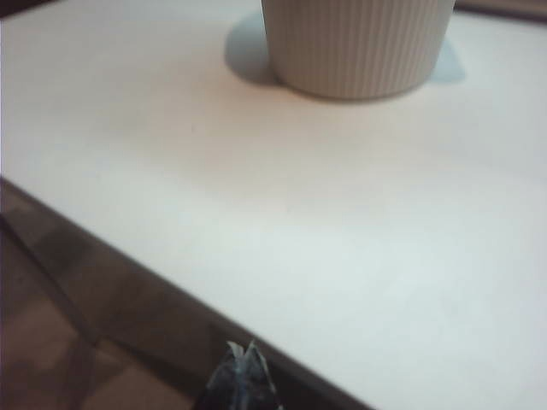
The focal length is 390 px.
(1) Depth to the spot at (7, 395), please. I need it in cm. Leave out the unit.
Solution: 99.7
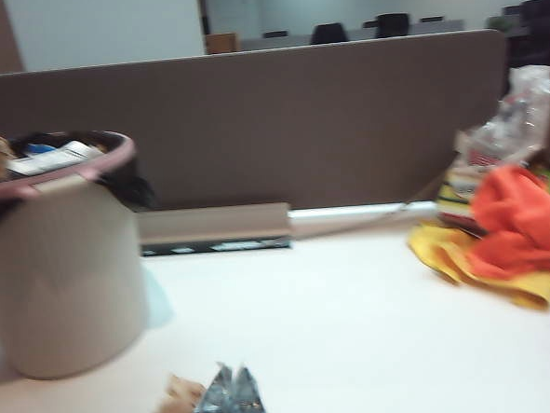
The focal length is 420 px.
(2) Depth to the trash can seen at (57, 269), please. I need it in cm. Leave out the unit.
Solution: 46.5
